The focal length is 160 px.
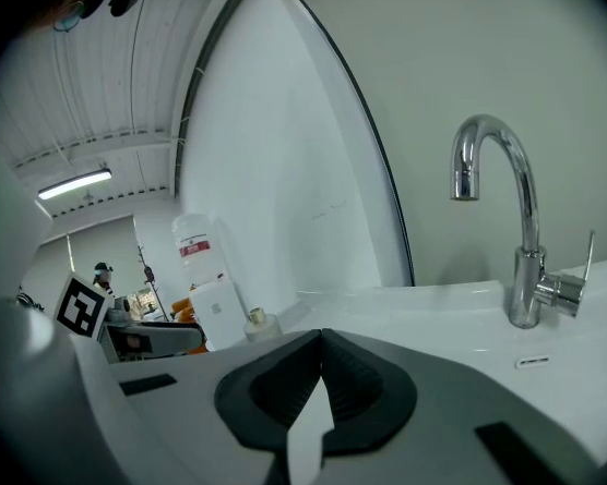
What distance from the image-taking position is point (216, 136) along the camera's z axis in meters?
0.861

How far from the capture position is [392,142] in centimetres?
35.9

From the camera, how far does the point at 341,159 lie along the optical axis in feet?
1.065

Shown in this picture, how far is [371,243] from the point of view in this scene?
31.5 centimetres

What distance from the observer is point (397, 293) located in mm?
281

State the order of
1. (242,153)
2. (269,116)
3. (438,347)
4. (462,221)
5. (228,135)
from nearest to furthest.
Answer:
(438,347) < (462,221) < (269,116) < (242,153) < (228,135)

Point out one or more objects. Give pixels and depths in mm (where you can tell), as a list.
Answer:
- bottle (257, 322): 284 mm
- tap (526, 281)

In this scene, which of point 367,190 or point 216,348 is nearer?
point 367,190

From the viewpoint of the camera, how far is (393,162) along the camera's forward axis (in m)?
0.370

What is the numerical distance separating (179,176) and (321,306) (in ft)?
12.223

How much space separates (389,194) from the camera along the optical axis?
0.384 meters

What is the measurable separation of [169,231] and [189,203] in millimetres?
1610

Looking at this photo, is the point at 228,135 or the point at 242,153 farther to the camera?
the point at 228,135

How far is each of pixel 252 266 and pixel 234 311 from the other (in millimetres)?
485

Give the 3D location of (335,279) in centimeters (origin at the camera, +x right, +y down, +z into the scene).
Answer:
(8.2, 9.5, 41.0)

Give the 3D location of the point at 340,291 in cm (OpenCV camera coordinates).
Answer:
(8.9, 12.2, 38.9)

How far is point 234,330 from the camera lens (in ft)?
3.331

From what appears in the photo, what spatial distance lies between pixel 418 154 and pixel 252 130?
22.26 inches
